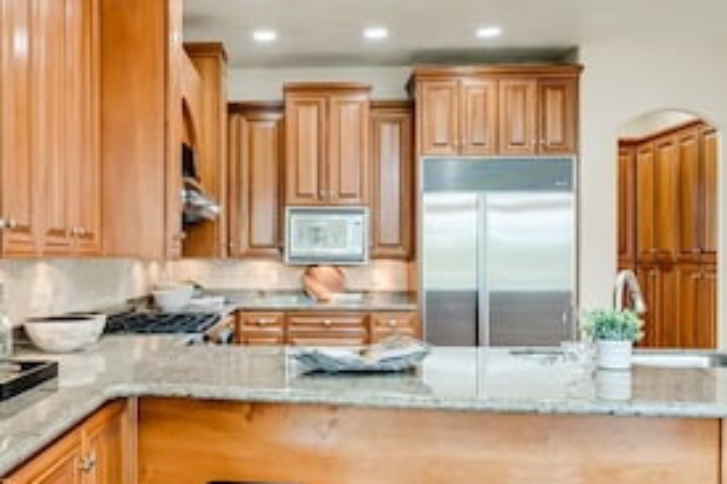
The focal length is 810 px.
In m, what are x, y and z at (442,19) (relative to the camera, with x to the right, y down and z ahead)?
(0.50, -1.50, 5.58)

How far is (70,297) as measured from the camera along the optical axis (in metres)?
3.99

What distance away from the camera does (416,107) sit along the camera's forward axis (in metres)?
6.33

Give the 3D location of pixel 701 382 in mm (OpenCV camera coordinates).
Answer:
(965, 408, 2517)

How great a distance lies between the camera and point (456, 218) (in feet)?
20.1

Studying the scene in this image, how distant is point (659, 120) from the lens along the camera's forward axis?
8222mm

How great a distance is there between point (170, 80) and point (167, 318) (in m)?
1.58

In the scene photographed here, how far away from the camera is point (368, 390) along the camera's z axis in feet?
7.46

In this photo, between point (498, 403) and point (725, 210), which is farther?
point (725, 210)

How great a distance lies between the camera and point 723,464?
8.00 ft

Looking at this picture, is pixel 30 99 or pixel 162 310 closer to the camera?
pixel 30 99

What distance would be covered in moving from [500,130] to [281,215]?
179 centimetres

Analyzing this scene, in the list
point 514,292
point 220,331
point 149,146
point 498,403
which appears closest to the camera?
point 498,403

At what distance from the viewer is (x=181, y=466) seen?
2525 millimetres

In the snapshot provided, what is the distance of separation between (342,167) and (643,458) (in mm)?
4235

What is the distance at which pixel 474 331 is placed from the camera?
6.10 meters

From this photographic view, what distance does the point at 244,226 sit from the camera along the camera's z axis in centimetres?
643

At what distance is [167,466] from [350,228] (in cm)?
398

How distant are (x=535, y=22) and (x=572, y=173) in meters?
1.16

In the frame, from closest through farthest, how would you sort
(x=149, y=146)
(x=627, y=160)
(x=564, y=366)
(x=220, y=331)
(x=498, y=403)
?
(x=498, y=403)
(x=564, y=366)
(x=149, y=146)
(x=220, y=331)
(x=627, y=160)

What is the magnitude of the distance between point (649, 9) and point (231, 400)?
431 cm

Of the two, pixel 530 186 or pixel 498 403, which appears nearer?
pixel 498 403

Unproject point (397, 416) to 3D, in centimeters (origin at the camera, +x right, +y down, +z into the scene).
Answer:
(9, 53, 248)
